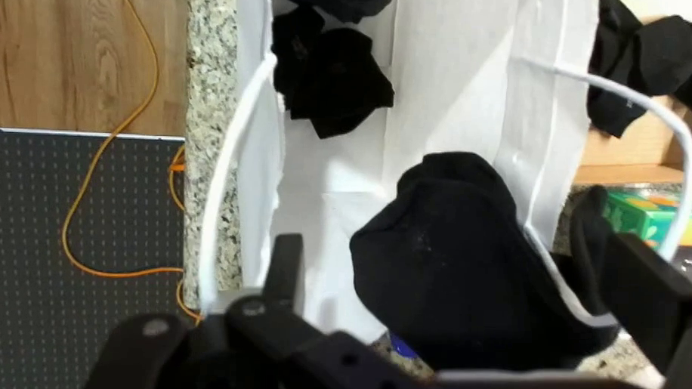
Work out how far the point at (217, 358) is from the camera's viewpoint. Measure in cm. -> 11
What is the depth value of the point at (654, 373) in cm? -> 55
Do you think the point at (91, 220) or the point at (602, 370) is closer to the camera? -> point at (602, 370)
